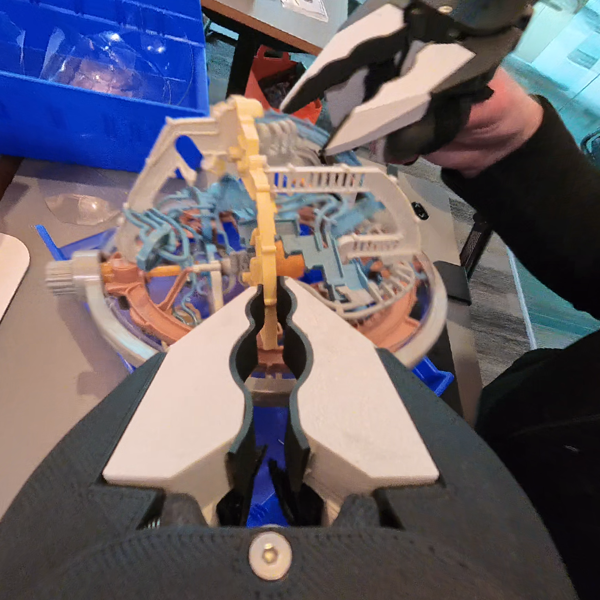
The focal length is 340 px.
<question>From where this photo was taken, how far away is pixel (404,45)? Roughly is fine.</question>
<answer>25 cm.</answer>
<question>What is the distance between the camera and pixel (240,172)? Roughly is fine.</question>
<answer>16 cm.</answer>
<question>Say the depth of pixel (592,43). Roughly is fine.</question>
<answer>355 cm.</answer>
